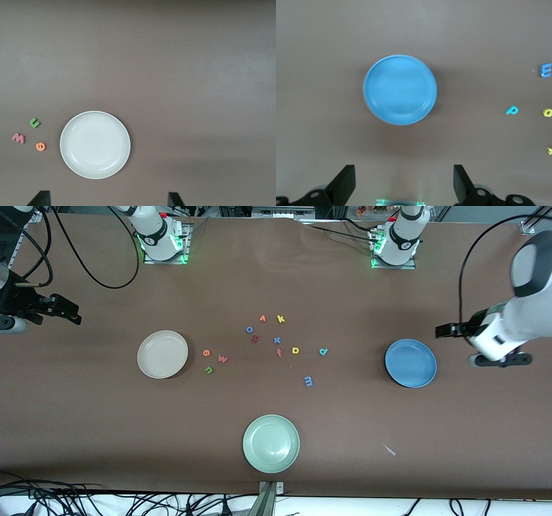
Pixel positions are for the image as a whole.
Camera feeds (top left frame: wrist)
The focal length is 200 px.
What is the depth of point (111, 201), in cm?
61.4
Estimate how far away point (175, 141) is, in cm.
58.3
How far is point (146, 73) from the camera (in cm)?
55.7
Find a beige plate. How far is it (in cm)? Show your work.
Location: (95, 145)
Edge pixels: (60, 145), (130, 145)
Apparent size = 130 - 60 = 70 px
Actual size ≈ 20.1 cm
Depth = focal length · actual size / apparent size = 200 · 20.1 / 70 = 57.4 cm
